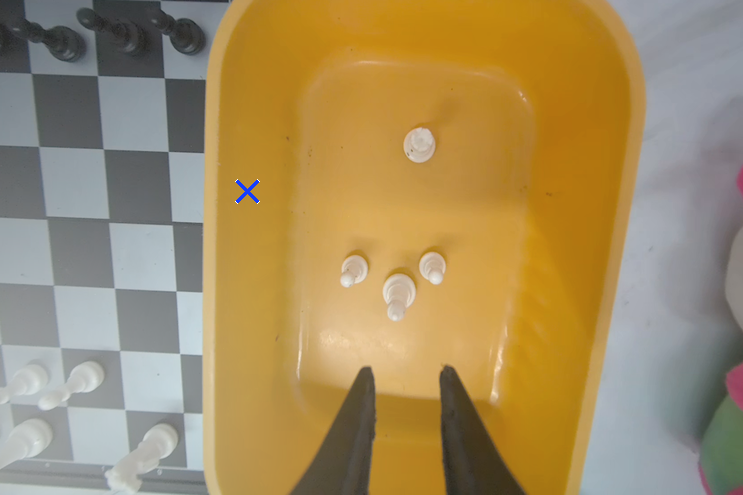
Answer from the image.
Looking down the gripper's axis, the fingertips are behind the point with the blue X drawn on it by 6.4 centimeters.
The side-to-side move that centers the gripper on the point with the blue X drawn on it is 6.9 centimeters to the left.
